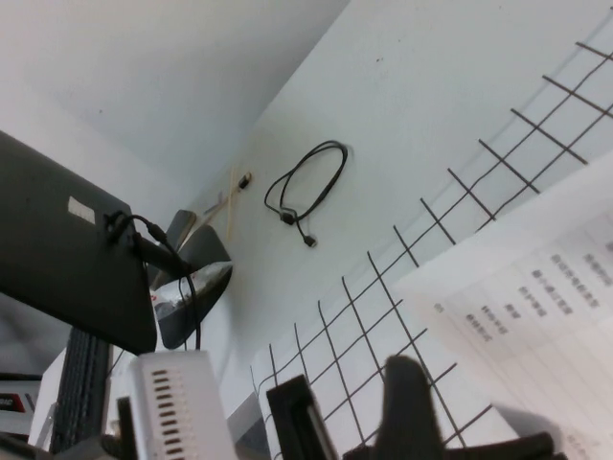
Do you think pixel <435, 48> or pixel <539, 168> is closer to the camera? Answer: pixel <539, 168>
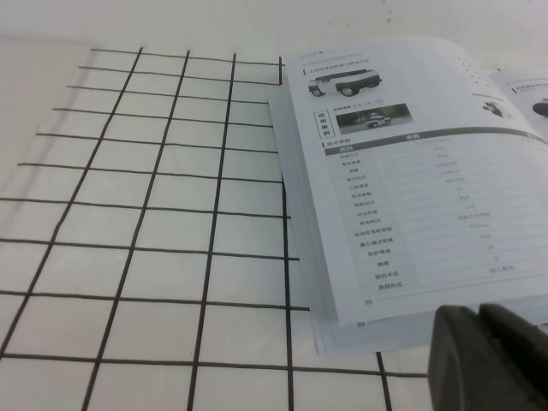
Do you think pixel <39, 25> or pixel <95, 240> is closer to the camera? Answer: pixel <95, 240>
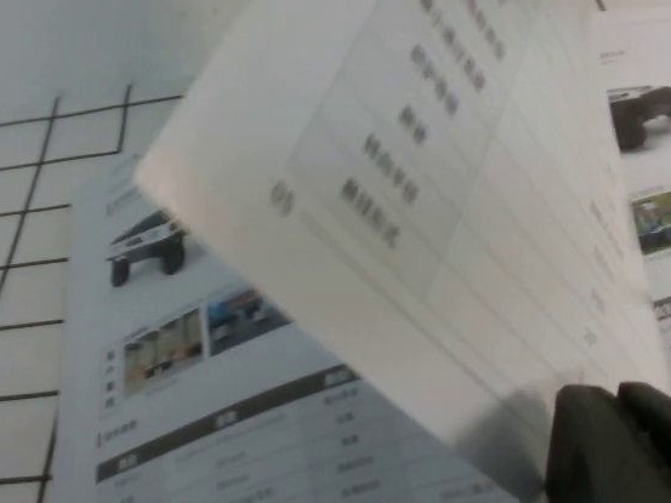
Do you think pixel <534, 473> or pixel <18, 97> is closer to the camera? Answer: pixel <534, 473>
